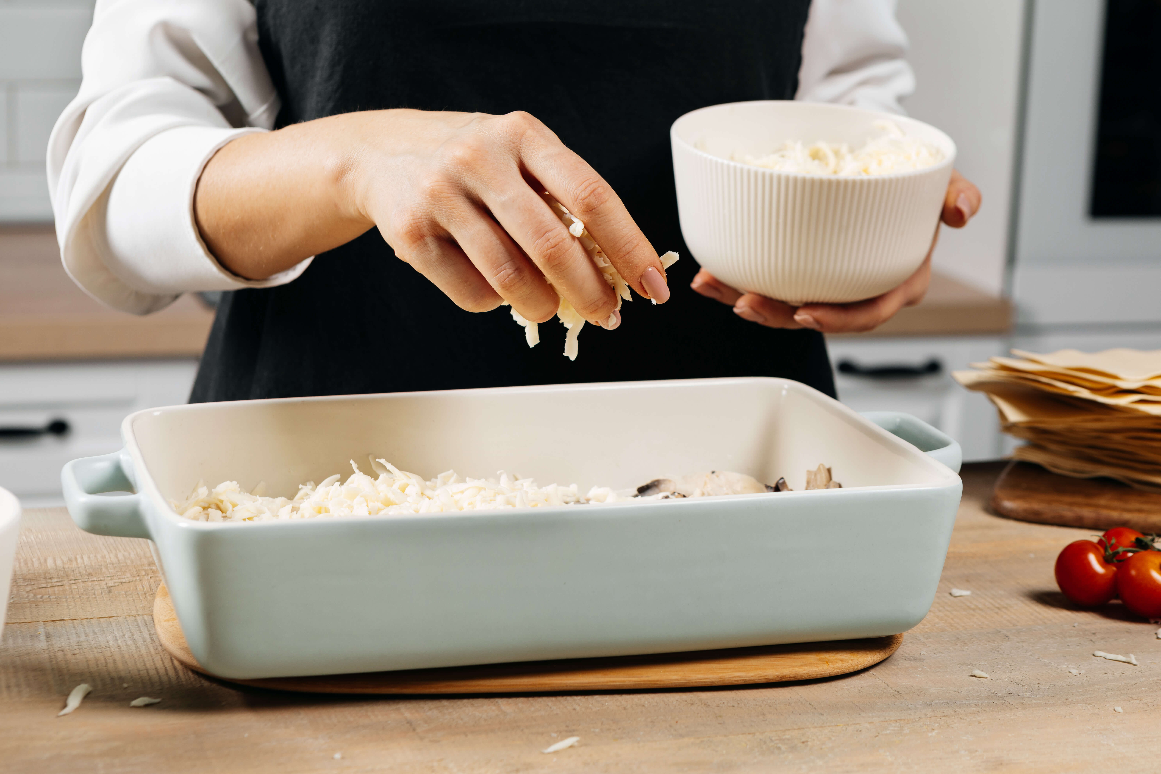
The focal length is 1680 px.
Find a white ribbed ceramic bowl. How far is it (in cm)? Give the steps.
Pixel: (802, 207)
Endpoints: (675, 174), (932, 230)
Size in the image = √((932 - 675)² + (230 - 174)²) = 263 px
True size ≈ 12.3 cm
Distance from the camera = focal length · true size / size in the image = 1680 · 12.3 / 263 = 78.6 cm
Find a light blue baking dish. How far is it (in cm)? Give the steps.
Pixel: (535, 552)
Endpoints: (82, 525), (953, 518)
Size in the image = √((953 - 82)² + (525 - 518)²) = 871 px
True size ≈ 34.1 cm
Distance from the camera = focal length · true size / size in the image = 1680 · 34.1 / 871 = 65.8 cm
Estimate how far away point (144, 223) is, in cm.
78.9
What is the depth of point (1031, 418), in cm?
90.4
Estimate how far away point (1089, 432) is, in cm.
89.5
